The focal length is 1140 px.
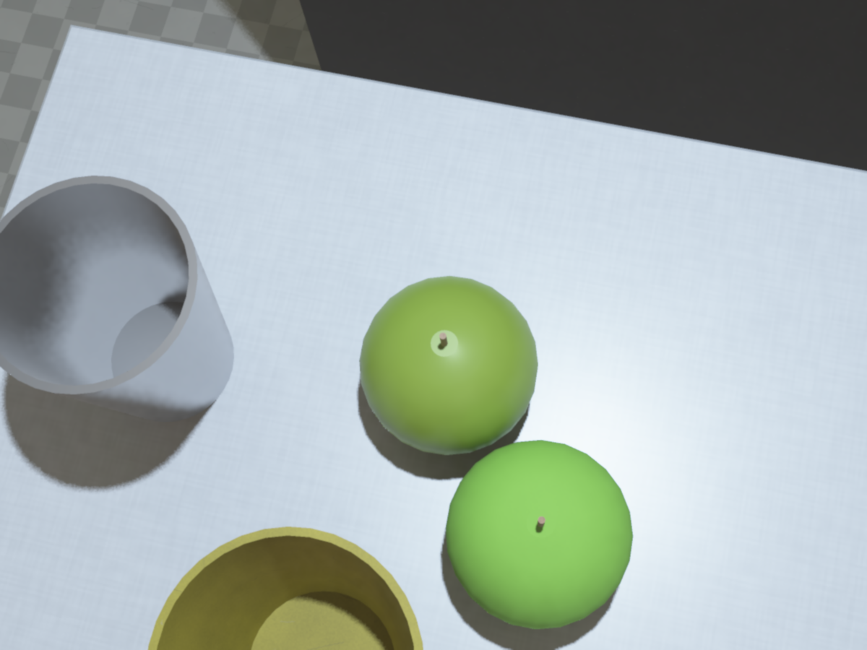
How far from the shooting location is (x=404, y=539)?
1.509 ft

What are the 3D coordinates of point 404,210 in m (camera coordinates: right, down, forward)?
(-0.013, -0.050, 0.500)

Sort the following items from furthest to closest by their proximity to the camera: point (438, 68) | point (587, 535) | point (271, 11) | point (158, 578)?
point (271, 11) → point (438, 68) → point (158, 578) → point (587, 535)

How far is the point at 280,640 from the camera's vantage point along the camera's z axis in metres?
0.448

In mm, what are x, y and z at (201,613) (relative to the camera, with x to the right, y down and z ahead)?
(-81, 101, 398)

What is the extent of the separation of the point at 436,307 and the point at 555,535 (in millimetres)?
93

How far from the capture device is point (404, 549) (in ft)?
1.505

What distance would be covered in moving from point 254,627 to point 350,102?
0.232 metres

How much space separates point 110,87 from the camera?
1.727 feet

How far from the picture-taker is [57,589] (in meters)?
0.463

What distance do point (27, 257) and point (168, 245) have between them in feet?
0.166

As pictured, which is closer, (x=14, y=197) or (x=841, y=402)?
(x=841, y=402)

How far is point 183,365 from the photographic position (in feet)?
1.337

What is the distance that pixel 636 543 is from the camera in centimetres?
45.4

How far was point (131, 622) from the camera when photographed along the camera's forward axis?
457mm

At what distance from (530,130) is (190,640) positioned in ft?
0.849

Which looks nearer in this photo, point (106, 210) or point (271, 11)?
point (106, 210)

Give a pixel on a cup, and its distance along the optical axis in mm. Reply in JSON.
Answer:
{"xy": [110, 301], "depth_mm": 470}
